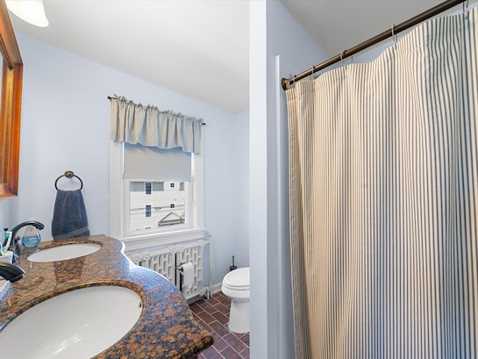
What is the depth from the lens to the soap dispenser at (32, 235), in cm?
120.3
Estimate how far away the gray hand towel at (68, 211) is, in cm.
148.5
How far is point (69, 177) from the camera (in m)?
1.548
